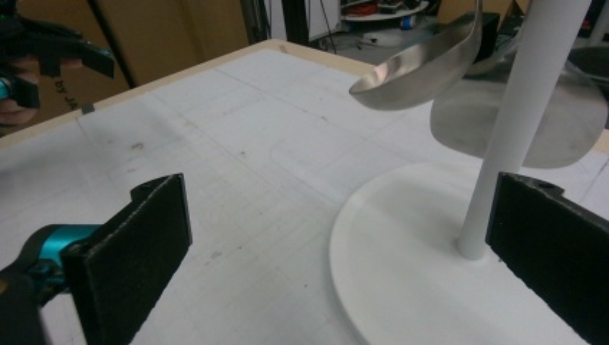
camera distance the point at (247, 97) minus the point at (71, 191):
140 mm
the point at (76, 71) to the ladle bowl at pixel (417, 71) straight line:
1979 mm
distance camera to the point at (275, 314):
220 mm
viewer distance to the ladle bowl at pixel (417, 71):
130 mm
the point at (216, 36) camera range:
1899 mm
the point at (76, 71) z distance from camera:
1605 mm
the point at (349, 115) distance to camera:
418 mm
